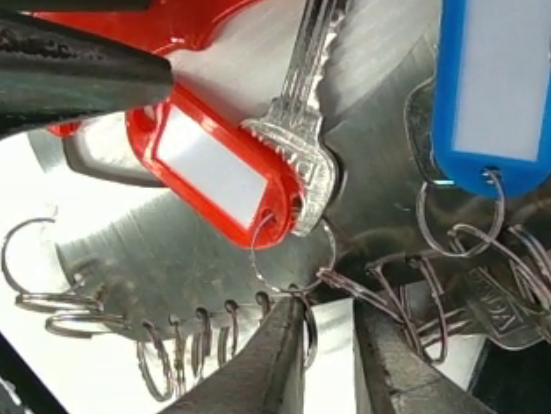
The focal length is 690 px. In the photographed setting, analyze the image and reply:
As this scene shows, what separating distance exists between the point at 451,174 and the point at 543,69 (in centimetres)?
2.4

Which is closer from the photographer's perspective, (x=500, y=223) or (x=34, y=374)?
(x=500, y=223)

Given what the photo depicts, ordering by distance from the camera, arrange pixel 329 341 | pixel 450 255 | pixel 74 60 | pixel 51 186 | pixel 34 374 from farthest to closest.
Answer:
pixel 34 374, pixel 51 186, pixel 329 341, pixel 450 255, pixel 74 60

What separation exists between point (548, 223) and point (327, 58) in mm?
52

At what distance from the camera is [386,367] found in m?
0.10

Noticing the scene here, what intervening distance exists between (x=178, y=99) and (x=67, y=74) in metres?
0.04

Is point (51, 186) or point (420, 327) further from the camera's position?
point (51, 186)

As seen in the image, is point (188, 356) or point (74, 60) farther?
point (188, 356)

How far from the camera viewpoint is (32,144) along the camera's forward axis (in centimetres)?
18.0

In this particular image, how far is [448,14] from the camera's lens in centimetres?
11.0

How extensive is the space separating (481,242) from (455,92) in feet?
0.10

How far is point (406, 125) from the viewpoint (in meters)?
0.13

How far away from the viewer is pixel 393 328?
0.12 meters

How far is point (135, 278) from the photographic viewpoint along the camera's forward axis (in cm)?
18.2

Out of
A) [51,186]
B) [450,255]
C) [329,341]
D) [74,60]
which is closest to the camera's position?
[74,60]

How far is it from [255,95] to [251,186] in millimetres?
19

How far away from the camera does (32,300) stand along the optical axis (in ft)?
0.68

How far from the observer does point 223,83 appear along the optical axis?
146mm

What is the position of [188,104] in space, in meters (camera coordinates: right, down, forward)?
(-0.018, -0.021, 0.146)

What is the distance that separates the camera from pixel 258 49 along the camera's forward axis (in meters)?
0.14

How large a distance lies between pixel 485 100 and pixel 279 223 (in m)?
0.05

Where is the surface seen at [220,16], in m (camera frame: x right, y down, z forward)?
(-0.010, -0.037, 0.137)

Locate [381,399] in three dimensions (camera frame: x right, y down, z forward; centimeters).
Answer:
(1.4, 2.5, 8.8)
